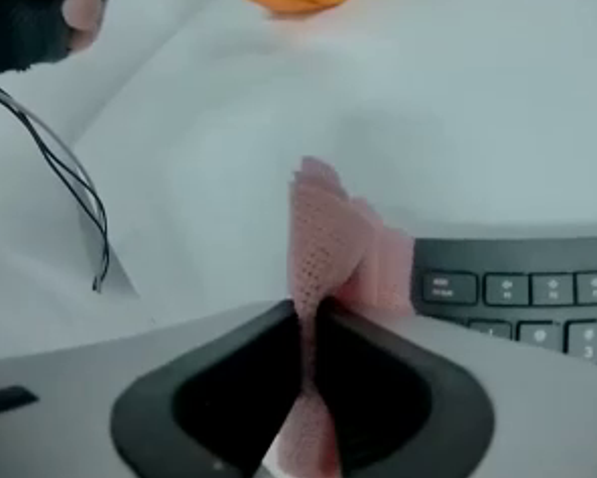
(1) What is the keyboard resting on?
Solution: A white surface
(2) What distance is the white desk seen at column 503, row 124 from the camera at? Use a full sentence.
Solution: The depth of the white desk seen at column 503, row 124 is 15.5cm.
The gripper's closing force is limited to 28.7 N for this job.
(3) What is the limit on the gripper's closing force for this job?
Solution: The closing force is limited to 28.7 N.
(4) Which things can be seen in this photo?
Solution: A dark gripper, a pink cloth, part of a keyboard, some thin wires, an orange object and a dark object at the top left are in view on a white surface.
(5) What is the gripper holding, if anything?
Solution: A pink cloth
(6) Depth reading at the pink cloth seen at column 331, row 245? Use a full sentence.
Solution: The camera is separated from the pink cloth seen at column 331, row 245 by 10.6cm.
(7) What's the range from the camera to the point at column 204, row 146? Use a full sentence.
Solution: The photo places the point at column 204, row 146 at a depth of 27.0cm.
